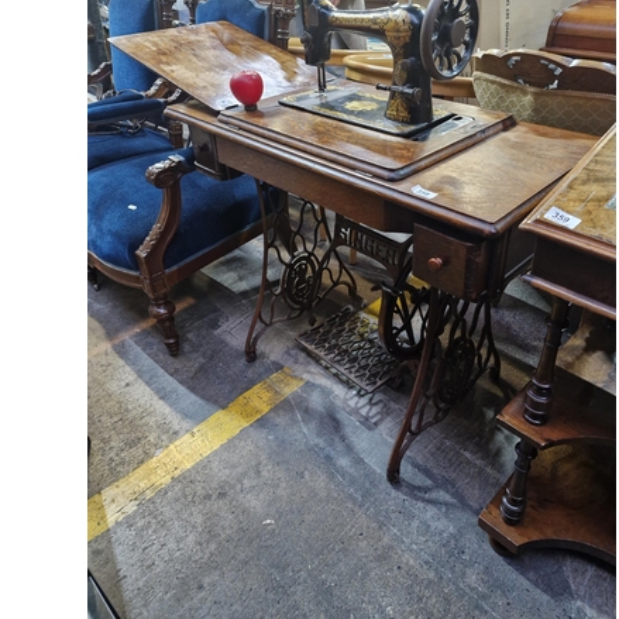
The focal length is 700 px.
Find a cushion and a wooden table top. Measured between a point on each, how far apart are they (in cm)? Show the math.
Cushion: pixel (143, 205), depth ~ 224.7 cm
Wooden table top: pixel (357, 150), depth ~ 164.1 cm
Gap in the image plane ~ 68.6 cm
Depth gap = 224.7 - 164.1 = 60.6 cm
Distance = sqrt(gap in the image plane**2 + depth gap**2) = sqrt(68.6**2 + 60.6**2) = 91.5 cm
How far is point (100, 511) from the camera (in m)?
1.878
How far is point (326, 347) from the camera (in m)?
2.337
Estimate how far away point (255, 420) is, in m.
2.105
